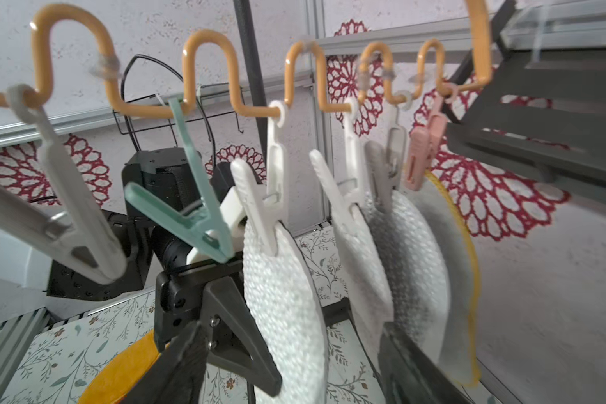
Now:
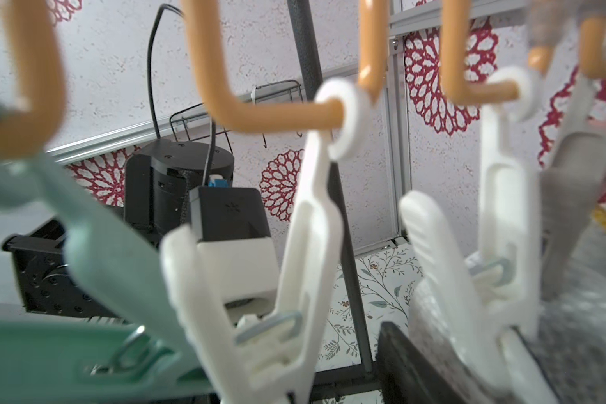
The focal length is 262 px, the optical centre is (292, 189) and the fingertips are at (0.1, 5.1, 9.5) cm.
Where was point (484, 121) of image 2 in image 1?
[345, 122]
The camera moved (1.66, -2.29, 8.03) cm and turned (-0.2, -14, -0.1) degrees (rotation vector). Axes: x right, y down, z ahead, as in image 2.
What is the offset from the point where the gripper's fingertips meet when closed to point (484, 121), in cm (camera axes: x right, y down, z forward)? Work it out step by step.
Match in image 1: (345, 122)
Lens distortion: small
Corrected for the turn = (345, 122) rotated by (0.2, 14, 0.1) degrees = (417, 115)
Parallax in x = 417 − 484 = -67 px
Pixels from centre = 417 − 292 = 125 px
Depth = (focal length × move right − pixels from centre × move ahead) ÷ parallax = (262 × 1.66 − 125 × 8.03) ÷ (-67) = (434.92 − 1003.75) ÷ (-67) = -568.83 ÷ (-67) = 8.5 cm
Right of the camera ≈ 6.3 cm
Down from the camera ≈ -2.0 cm
From the fingertips = (right, down, depth) − fingertips = (6.3, -2.0, 8.5) − (0.1, 5.1, 9.5) = (6.2, -7.1, -1.0) cm
Is that point where the fingertips would close? no
